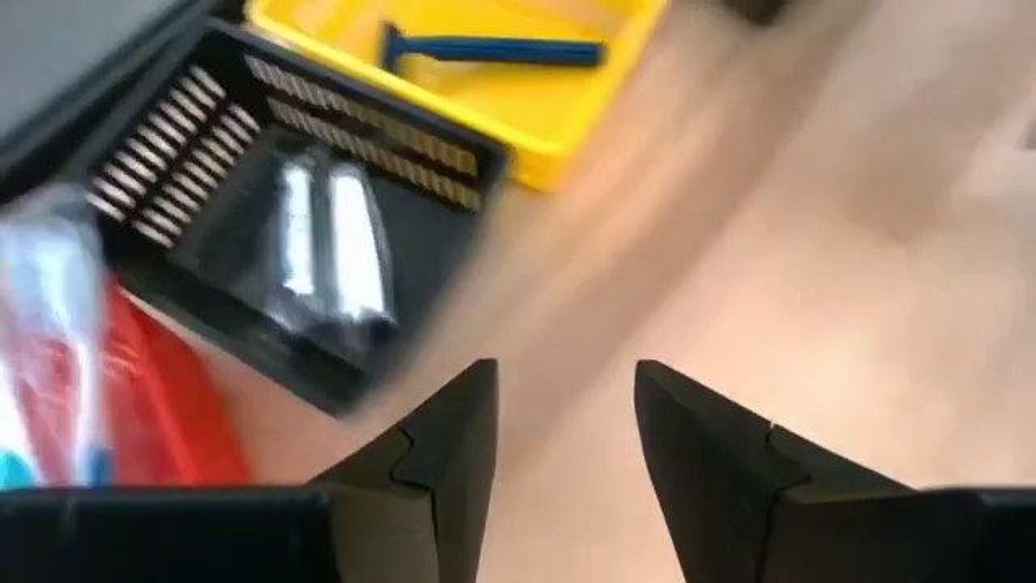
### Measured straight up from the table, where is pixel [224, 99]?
Its height is 2.9 centimetres.

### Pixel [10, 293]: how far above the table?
It's 7.5 centimetres up.

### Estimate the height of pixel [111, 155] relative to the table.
It's 4.8 centimetres up.

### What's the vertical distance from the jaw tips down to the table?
The tips are 10.8 centimetres up.

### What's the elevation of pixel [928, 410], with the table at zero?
Its height is 0.0 centimetres.

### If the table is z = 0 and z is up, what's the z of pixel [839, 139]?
It's 0.0 centimetres up.

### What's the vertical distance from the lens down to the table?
The camera is at 21.8 centimetres.

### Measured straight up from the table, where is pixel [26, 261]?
It's 7.6 centimetres up.

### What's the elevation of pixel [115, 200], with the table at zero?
Its height is 3.7 centimetres.

